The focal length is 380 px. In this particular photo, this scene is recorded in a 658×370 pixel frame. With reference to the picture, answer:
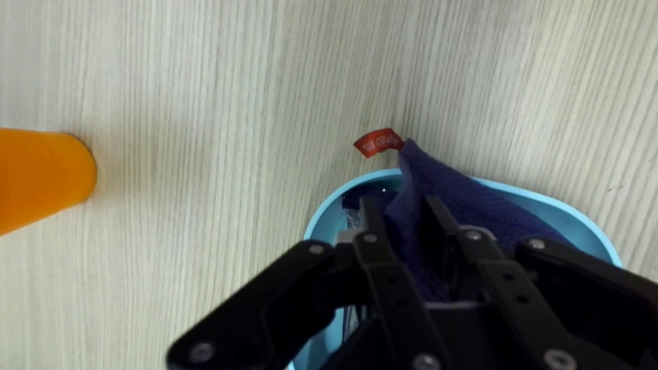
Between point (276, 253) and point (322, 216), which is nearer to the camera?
point (322, 216)

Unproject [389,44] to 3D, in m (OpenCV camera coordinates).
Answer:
(0.036, -0.085, 0.234)

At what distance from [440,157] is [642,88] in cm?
11.7

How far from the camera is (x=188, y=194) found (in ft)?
0.901

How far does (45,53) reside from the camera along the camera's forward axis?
277 millimetres

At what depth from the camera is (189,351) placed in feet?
0.262

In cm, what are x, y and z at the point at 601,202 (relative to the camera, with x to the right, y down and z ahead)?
(16.2, 1.3, 22.6)

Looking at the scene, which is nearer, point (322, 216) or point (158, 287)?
point (322, 216)

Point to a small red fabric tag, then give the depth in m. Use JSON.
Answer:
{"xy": [380, 141], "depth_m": 0.243}

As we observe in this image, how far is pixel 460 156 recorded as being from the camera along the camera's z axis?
23.7 cm

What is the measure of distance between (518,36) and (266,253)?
0.215 metres

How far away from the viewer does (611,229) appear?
227mm

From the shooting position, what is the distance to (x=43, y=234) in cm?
30.4

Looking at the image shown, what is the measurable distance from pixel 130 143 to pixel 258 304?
23.2cm

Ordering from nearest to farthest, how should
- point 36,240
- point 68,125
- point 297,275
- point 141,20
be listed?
1. point 297,275
2. point 141,20
3. point 68,125
4. point 36,240

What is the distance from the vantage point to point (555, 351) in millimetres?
71

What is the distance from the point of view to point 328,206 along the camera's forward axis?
22.4cm

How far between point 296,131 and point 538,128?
15.1 centimetres
